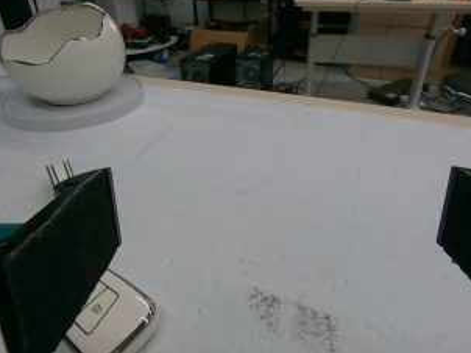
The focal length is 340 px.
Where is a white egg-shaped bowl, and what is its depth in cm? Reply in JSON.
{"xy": [61, 53], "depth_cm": 34.4}
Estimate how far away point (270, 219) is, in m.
0.245
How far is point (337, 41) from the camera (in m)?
1.718
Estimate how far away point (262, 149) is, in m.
0.330
